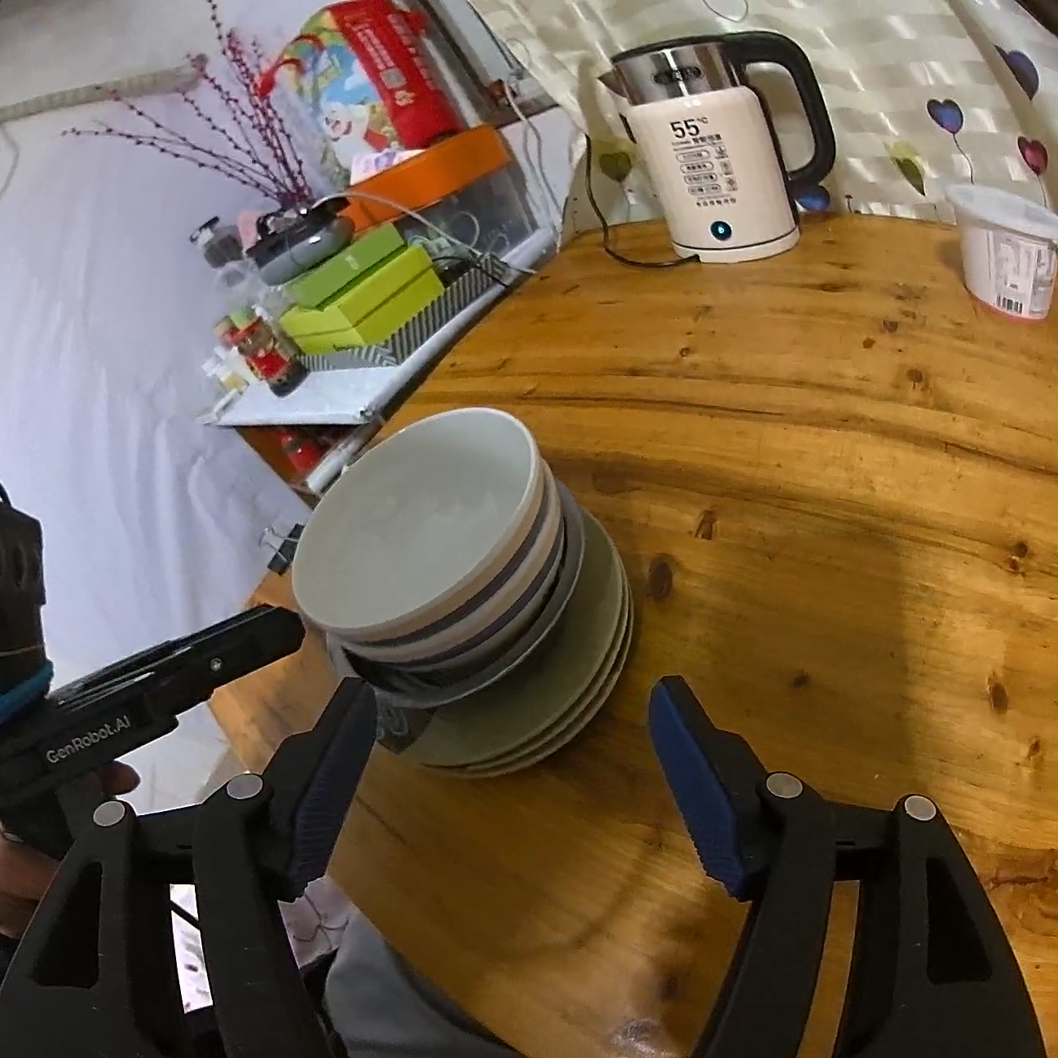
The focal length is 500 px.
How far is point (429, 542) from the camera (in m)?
0.183
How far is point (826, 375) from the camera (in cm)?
26.3
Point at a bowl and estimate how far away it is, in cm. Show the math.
Position in the image: (421, 524)
Endpoints: (301, 611), (534, 441)
Apparent size = sqrt((534 - 301)**2 + (611 - 441)**2) = 288 px
Actual size ~ 10.7 cm
Depth = focal length * actual size / apparent size = 500 * 10.7 / 288 = 18.6 cm
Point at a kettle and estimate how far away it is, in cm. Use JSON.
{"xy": [747, 196], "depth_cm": 33.9}
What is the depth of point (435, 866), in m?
0.196
